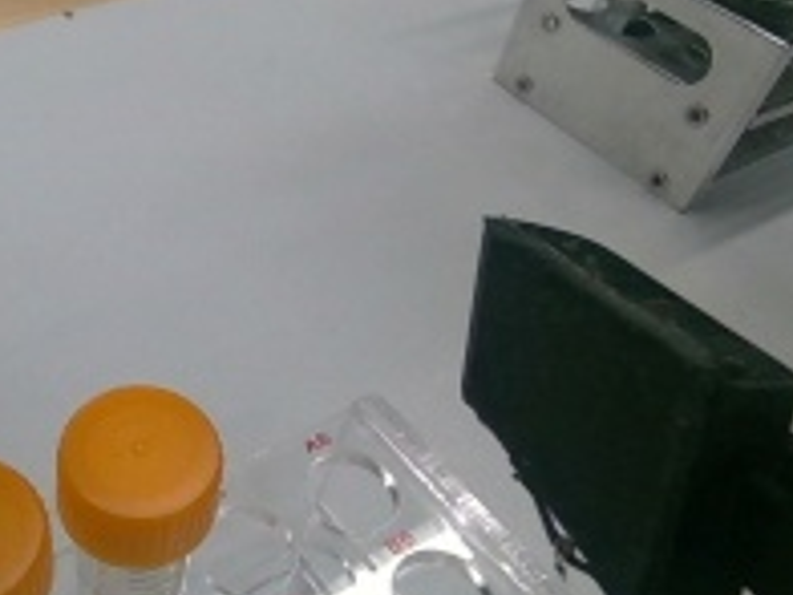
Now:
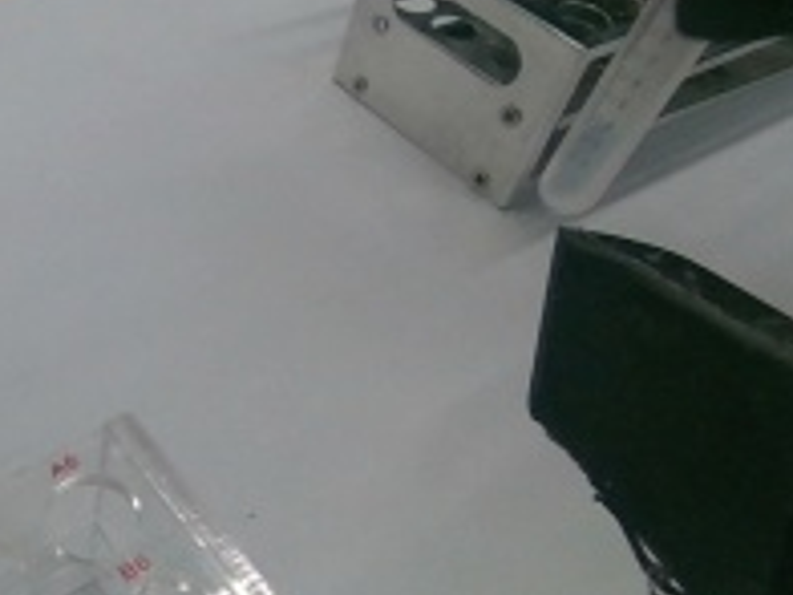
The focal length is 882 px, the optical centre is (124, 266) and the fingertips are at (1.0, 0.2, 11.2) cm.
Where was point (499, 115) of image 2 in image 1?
[684, 114]
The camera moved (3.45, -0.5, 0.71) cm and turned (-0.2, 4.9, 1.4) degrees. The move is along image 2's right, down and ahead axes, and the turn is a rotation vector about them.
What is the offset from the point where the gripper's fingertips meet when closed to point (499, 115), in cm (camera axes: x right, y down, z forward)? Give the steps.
Match in image 1: (684, 114)
Lens distortion: small
With the camera's turn undone = (684, 114) rotated by (0.2, -4.9, -1.4) degrees = (580, 106)
Parallax in x = 580 - 499 = 81 px
Pixels from centre = 580 - 124 = 456 px
Depth = (focal length * move right - pixels from centre * move ahead) / parallax = (882 * 3.45 - 456 * 0.71) / 81 = (3042.9 - 323.76) / 81 = 2719.14 / 81 = 33.6 cm
Right of the camera = (x - centre x) * depth / focal length = (499 - 124) * 33.6 / 882 = 14.3 cm
Down from the camera = (y - centre y) * depth / focal length = (115 - 266) * 33.6 / 882 = -5.8 cm
Offset = (right, down, depth) - fingertips = (14.3, -5.8, 33.6) - (1.0, 0.2, 11.2) = (13.3, -6.0, 22.4) cm
Is that point where the fingertips would close? no
